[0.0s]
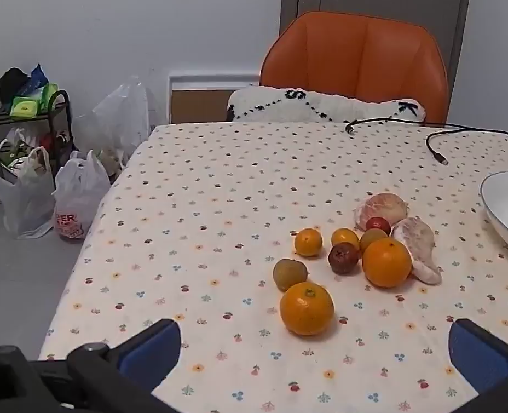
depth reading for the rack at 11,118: 5.2 feet
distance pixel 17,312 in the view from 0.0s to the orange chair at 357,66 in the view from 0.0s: 4.6 feet
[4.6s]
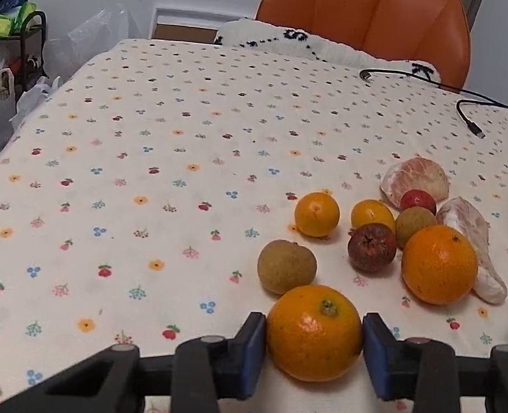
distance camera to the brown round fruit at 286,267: 0.6 feet
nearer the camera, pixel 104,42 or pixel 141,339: pixel 141,339
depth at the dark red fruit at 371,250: 0.7 feet
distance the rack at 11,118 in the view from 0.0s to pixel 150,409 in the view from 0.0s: 6.3 feet
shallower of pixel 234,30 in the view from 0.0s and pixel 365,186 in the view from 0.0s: pixel 365,186 in the view from 0.0s
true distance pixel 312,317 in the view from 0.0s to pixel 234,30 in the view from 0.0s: 5.5 feet
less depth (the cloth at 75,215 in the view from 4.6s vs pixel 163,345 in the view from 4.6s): pixel 163,345 in the view from 4.6s
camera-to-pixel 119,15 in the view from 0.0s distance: 5.4 feet
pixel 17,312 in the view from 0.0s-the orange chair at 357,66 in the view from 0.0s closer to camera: the orange chair at 357,66 in the view from 0.0s
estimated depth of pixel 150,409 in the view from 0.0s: 0.2 feet
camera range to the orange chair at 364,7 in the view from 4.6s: 2.8 feet
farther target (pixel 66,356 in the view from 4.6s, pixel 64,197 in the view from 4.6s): pixel 64,197 in the view from 4.6s
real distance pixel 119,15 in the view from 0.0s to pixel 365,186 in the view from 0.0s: 5.3 feet
